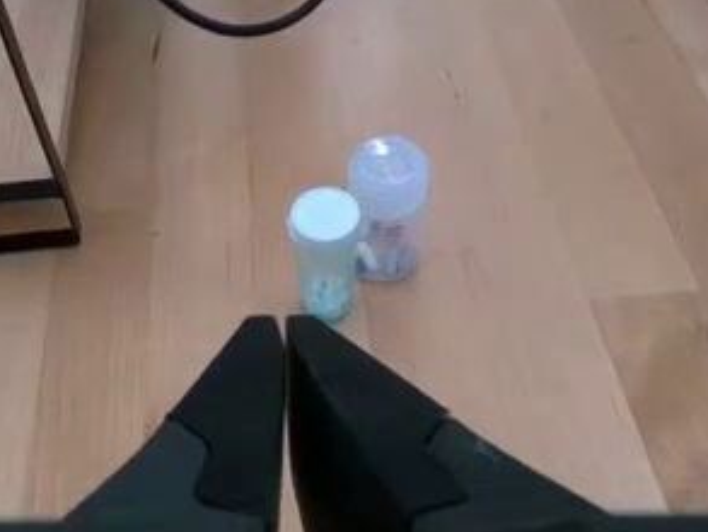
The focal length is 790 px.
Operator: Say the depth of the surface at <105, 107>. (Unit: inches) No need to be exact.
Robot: Looks like 17 inches.
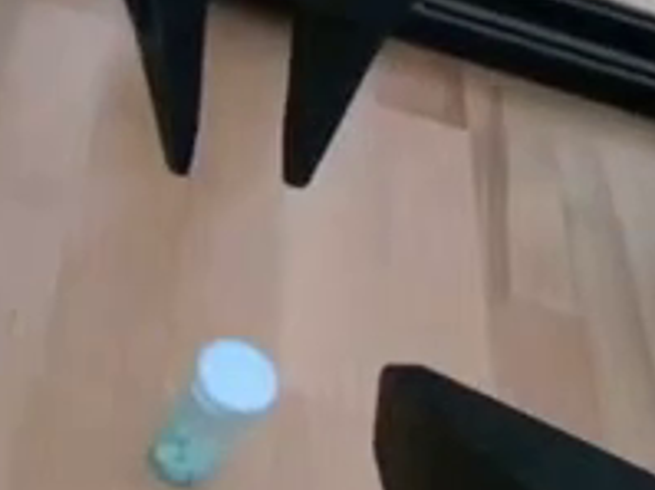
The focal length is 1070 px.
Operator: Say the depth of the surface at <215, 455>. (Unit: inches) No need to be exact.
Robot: Looks like 14 inches.
